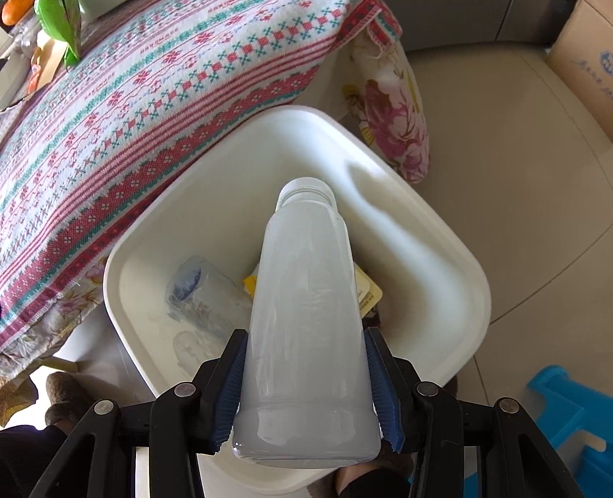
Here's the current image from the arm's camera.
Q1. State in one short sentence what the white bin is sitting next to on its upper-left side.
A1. The bin is next to a table covered with a patterned cloth.

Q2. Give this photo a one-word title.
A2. Bottle

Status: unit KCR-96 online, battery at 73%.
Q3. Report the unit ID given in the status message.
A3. The unit ID is KCR-96.

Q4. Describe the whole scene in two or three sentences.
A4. A black gripper with blue pads holds a cloudy white bottle above a white plastic bin that has a clear plastic item and a yellow item inside. A table covered with a red, white and green patterned cloth is at the upper left. The floor is tiled, with a bright blue plastic object at the lower right and part of a cardboard box at the upper right.

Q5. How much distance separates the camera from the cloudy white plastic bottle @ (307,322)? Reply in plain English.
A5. Close to 0.104 m.

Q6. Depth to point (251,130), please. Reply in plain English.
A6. Point (251,130) sits about 0.170 m away.

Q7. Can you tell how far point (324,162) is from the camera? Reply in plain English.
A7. 0.202 m from the camera.

